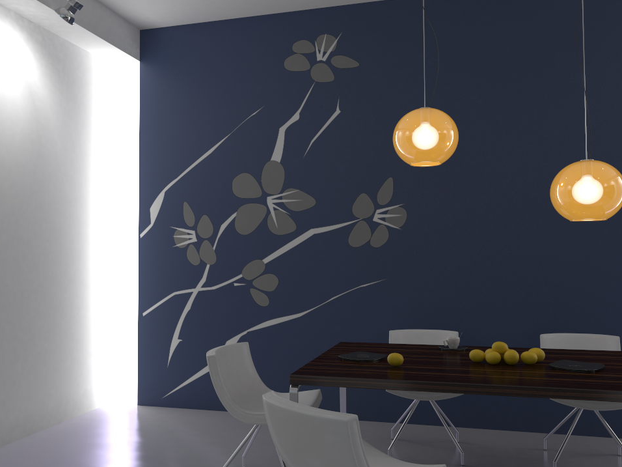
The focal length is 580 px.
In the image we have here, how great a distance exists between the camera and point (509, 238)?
177 inches

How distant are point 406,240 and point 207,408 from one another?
2.30m

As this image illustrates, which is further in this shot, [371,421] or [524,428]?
[371,421]

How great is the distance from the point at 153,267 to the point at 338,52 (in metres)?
2.54

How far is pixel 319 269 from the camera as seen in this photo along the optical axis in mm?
4900

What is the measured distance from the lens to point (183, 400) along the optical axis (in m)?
5.19

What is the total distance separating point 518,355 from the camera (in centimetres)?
296

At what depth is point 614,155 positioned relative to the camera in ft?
14.2

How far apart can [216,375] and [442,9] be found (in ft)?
11.2

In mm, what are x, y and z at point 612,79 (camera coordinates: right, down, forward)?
(2279, -1161, 4351)

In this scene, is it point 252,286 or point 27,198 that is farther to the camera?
point 252,286

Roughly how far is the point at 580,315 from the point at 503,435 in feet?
3.52

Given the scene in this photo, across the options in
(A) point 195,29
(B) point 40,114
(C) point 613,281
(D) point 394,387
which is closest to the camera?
(D) point 394,387

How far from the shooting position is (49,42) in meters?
4.70

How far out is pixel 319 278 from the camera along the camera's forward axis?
193 inches

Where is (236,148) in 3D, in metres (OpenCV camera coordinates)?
(-0.66, -0.75, 5.15)

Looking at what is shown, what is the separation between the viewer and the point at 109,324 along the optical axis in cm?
542

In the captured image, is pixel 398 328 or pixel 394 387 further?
pixel 398 328

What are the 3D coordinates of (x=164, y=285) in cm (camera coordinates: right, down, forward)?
(-134, 48, 528)

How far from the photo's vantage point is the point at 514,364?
2.99 m

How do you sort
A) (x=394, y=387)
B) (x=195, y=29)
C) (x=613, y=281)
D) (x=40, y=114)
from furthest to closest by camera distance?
1. (x=195, y=29)
2. (x=40, y=114)
3. (x=613, y=281)
4. (x=394, y=387)

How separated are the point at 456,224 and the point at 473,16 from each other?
1.68 m

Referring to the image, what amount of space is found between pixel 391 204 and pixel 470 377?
2.27 meters
